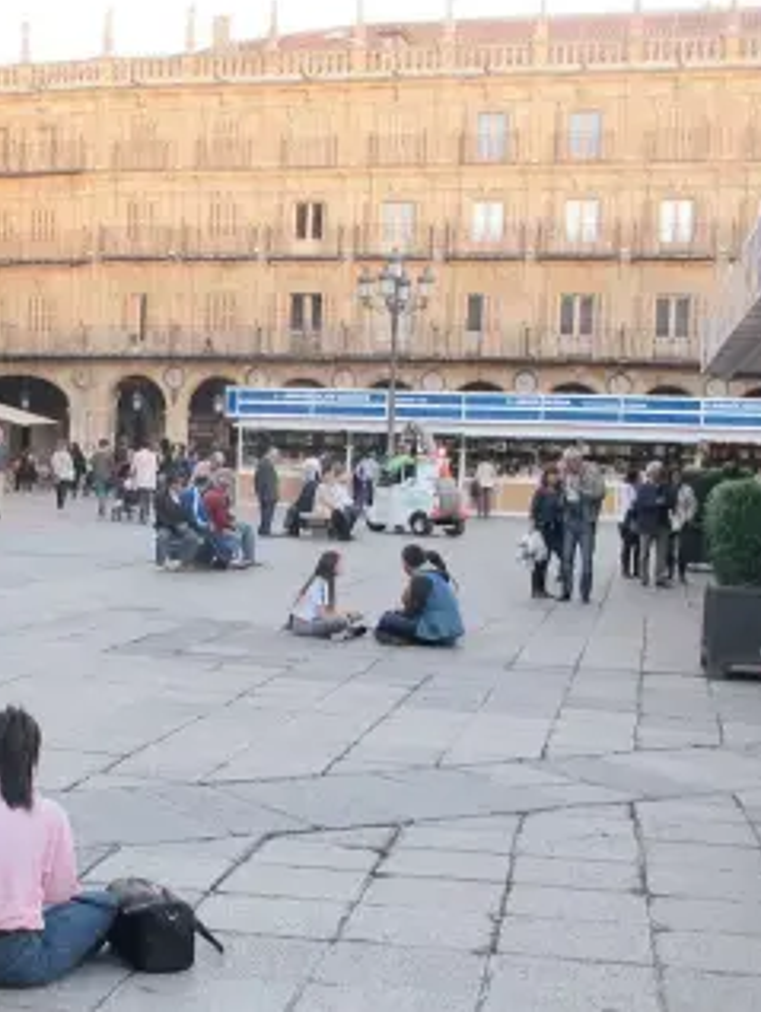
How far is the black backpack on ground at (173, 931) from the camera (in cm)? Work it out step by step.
Endpoints: (108, 944), (223, 944)
Actual size ≈ 31.3 cm
Size in pixels = 223 − 108 = 115 px
Focal length ≈ 1610 px
Distance from the camera = focal length × actual size ÷ size in pixels = 1610 × 31.3 ÷ 115 = 438.2 cm
